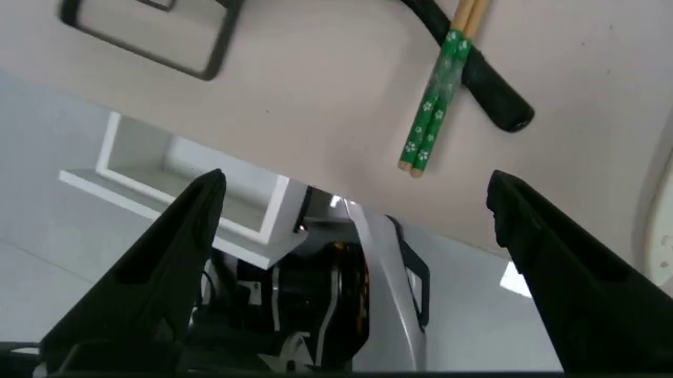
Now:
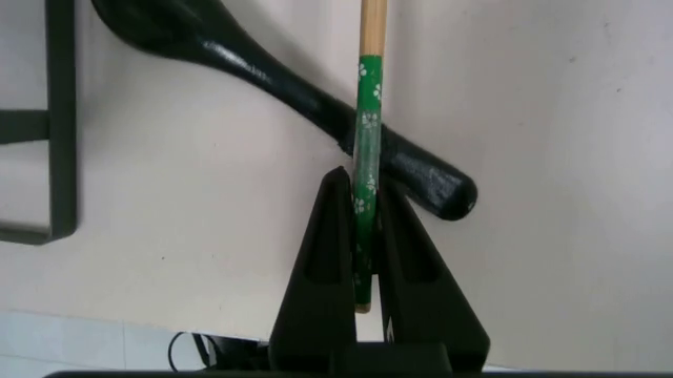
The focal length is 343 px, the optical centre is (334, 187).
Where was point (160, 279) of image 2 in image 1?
[259, 125]
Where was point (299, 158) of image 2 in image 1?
[379, 66]
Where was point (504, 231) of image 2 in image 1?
[503, 153]
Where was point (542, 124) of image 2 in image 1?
[548, 86]
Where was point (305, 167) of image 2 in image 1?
[381, 74]
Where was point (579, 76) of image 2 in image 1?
[582, 60]
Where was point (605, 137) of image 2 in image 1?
[589, 106]
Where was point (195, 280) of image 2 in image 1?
[282, 132]
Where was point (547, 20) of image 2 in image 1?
[570, 18]
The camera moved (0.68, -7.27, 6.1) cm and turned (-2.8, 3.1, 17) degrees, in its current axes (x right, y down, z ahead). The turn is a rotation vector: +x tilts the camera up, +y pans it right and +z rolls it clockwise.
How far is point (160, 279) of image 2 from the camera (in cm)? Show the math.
Match in image 1: (259, 125)
Lens distortion: small
Corrected for the turn = (259, 125) rotated by (2.8, -3.1, -17) degrees = (221, 135)
Shift in y = 135 - 279 = -144 px
Pixels from centre = 135 - 187 = -52 px
Depth = (focal length * move down - pixels from centre * move ahead) / shift = (343 * (-7.27) - (-52) * 6.1) / (-144) = (-2493.61 - (-317.2)) / (-144) = -2176.41 / (-144) = 15.1 cm
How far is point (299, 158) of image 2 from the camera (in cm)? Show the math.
Match in image 1: (379, 66)
Lens distortion: small
Corrected for the turn = (379, 66) rotated by (2.8, -3.1, -17) degrees = (321, 42)
Shift in y = 42 - 158 = -116 px
Pixels from centre = 42 - 187 = -145 px
Depth = (focal length * move down - pixels from centre * move ahead) / shift = (343 * (-7.27) - (-145) * 6.1) / (-116) = (-2493.61 - (-884.5)) / (-116) = -1609.11 / (-116) = 13.9 cm
